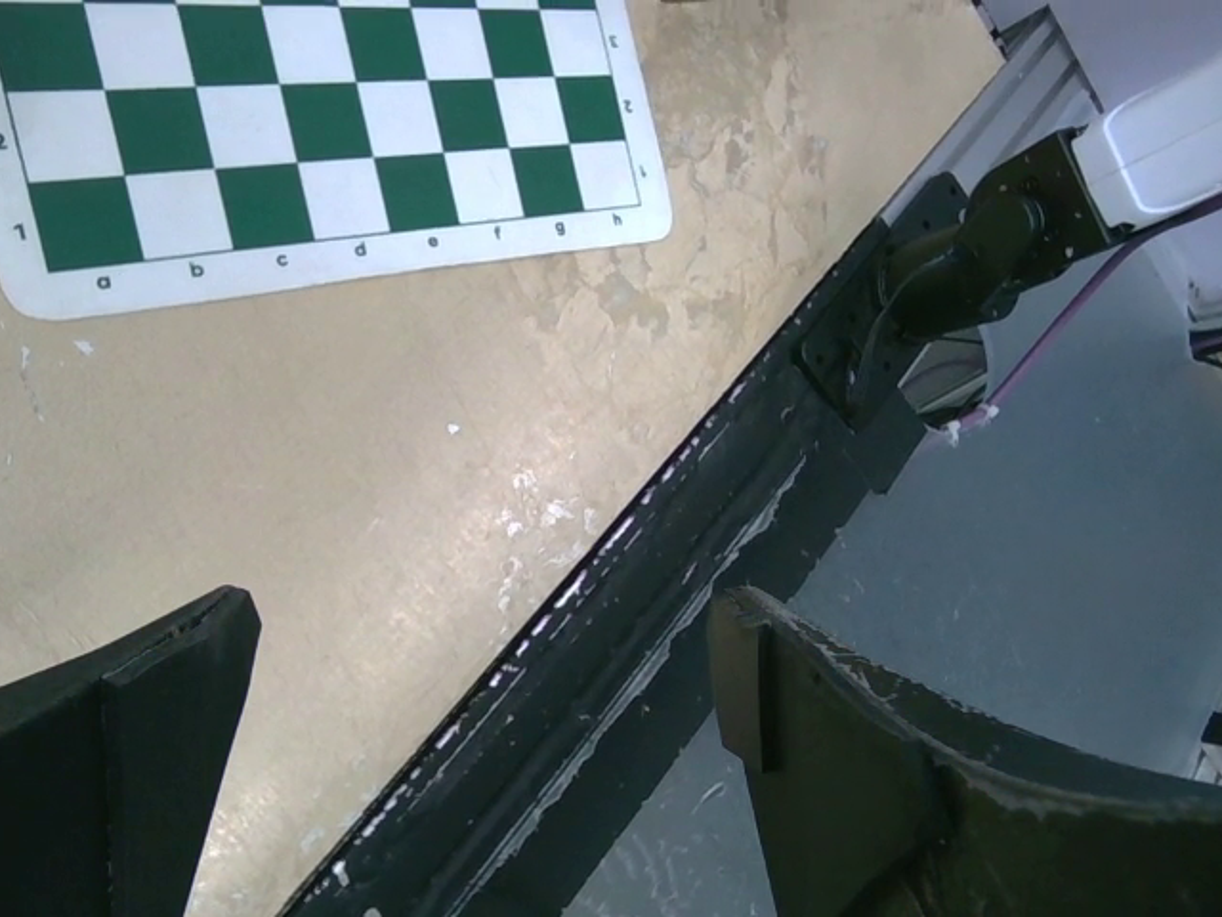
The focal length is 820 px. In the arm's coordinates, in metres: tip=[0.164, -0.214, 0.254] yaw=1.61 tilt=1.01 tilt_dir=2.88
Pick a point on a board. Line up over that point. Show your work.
Board: at (233, 148)
Where the gripper would land: (286, 578)
Offset right in the image ~ -0.031 m
Offset up in the image ~ 0.192 m
Image right, in the arm's axes = (cos(yaw), sin(yaw)) = (cos(1.61), sin(1.61)) = (-0.039, 0.999)
Image up, in the arm's axes = (-sin(yaw), cos(yaw)) = (-0.999, -0.039)
Move = offset right * image right + offset up * image up = -0.031 * (-0.039, 0.999) + 0.192 * (-0.999, -0.039) = (-0.191, -0.038) m
Goal = tip + move = (0.164, -0.214) + (-0.191, -0.038) = (-0.027, -0.252) m
Length of the move = sqrt((-0.191)**2 + (-0.038)**2) = 0.195 m
Lined up already (within 0.02 m)? 0.195 >= 0.02, so no
